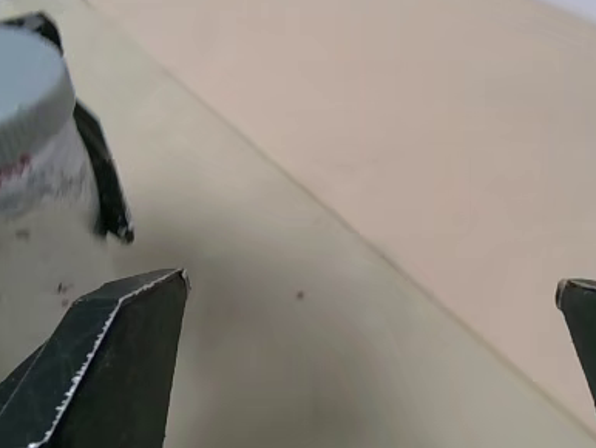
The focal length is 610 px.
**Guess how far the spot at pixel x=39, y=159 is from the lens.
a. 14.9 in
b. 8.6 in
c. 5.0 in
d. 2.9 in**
c.

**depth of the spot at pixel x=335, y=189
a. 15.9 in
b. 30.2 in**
a.

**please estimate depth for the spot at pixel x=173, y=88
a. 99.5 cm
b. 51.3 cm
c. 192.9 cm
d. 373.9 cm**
b.

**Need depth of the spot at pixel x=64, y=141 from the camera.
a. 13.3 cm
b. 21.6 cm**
a.

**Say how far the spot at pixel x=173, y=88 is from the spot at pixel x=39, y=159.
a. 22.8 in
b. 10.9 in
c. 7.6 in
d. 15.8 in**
d.

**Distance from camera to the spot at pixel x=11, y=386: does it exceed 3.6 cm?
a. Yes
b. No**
a.

